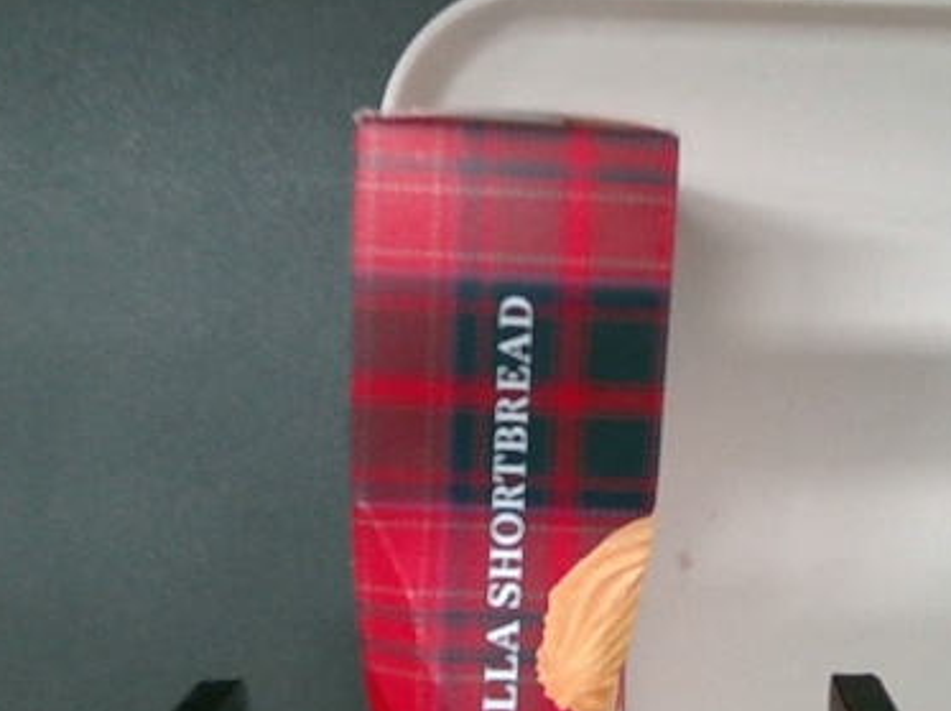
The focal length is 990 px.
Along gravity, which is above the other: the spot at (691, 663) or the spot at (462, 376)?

The spot at (462, 376)

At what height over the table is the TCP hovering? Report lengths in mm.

68 millimeters

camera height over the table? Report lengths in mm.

226 millimeters

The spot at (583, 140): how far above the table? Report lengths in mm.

105 millimeters

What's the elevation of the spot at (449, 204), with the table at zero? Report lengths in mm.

105 millimeters

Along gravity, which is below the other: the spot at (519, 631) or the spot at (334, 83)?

The spot at (334, 83)

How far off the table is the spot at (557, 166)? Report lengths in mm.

105 millimeters

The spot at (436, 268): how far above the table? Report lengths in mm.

106 millimeters

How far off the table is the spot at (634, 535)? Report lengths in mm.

106 millimeters

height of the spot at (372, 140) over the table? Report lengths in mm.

105 millimeters

